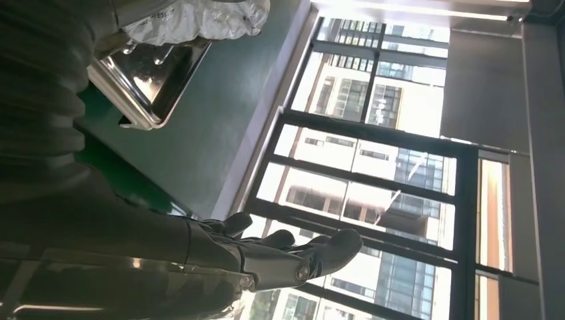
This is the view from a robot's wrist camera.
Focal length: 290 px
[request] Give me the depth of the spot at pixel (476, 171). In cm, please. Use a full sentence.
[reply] The spot at pixel (476, 171) lies at roughly 175.3 cm from the camera.
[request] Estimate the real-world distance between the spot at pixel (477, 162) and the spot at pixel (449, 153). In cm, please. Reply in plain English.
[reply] Straight-line distance, the spot at pixel (477, 162) to the spot at pixel (449, 153): 16.5 cm.
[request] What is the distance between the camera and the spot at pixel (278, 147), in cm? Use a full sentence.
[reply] The camera sees the spot at pixel (278, 147) at a depth of 222.8 cm.
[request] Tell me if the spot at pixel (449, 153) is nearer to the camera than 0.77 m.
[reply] no
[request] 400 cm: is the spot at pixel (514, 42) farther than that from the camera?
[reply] no
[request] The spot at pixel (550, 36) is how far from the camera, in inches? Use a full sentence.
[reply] Looking through the camera, the spot at pixel (550, 36) is about 72.9 in away.
